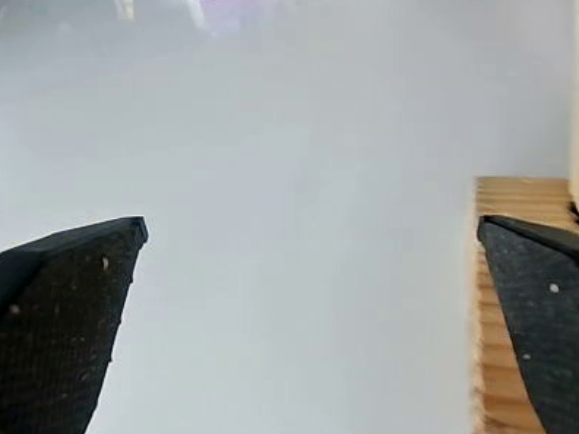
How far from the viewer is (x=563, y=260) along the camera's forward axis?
69 mm

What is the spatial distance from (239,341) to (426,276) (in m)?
0.077

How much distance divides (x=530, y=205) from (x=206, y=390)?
0.155 meters

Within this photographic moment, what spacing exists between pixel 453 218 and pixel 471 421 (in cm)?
9.2

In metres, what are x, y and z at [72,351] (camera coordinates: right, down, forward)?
(-0.035, 0.022, 0.074)

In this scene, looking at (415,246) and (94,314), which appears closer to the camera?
(94,314)

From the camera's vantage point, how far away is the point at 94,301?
0.266 feet

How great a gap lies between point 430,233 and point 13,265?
6.44 inches

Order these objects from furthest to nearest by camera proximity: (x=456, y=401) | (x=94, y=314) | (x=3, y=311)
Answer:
(x=456, y=401), (x=94, y=314), (x=3, y=311)

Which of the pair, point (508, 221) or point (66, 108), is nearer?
point (508, 221)

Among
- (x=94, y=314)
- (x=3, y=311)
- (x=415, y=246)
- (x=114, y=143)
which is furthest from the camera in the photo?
(x=114, y=143)

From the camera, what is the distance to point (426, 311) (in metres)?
0.163

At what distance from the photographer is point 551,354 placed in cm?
7.3

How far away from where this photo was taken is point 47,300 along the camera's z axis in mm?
68

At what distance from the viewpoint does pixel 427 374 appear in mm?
145

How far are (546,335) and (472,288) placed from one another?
9.8 cm

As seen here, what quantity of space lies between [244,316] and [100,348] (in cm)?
9.3

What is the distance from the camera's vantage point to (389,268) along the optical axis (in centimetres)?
18.2

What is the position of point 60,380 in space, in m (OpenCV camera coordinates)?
(-0.035, 0.025, 0.071)

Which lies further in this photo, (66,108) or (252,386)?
(66,108)

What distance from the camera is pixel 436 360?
5.83 inches

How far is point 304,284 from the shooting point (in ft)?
0.598

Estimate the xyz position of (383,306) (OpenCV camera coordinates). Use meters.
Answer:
(0.036, 0.034, 0.168)
